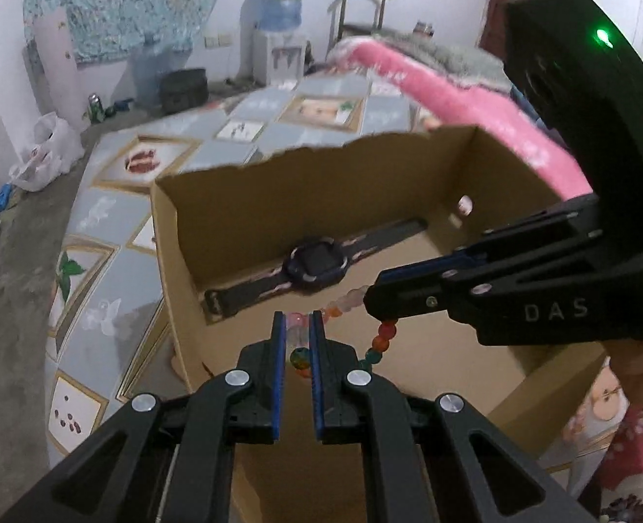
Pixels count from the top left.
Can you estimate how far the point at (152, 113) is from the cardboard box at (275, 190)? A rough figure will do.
1.62 m
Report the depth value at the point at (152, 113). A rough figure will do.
1.32 m
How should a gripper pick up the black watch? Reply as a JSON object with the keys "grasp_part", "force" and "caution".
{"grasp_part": "the strap, to one side of the watch face", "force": "gentle", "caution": "avoid pressing on or scratching the face, and keep clear of the box walls when lifting"}
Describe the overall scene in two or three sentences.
An open cardboard box sits on a surface with a patterned cover, and it holds a black watch and a string of colourful beads. Black gripper jaws reach in from the bottom of the view, and another black device marked DAS comes in from the right. Behind the box are pink floral fabric, a clear plastic bag on the floor and other household items near a white wall.
